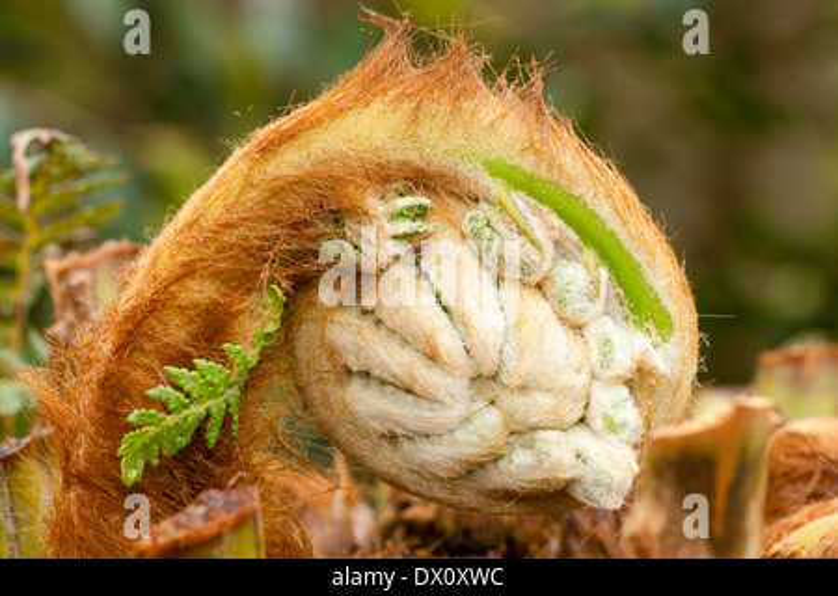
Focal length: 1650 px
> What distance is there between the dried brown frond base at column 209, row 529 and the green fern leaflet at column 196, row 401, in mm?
30 millimetres
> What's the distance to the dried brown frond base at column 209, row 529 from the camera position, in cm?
24 centimetres
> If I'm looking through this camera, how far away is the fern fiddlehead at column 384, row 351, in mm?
266 millimetres
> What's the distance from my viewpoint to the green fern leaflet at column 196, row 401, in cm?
26 centimetres
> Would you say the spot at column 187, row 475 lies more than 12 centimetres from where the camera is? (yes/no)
yes
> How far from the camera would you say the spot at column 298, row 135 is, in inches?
11 inches
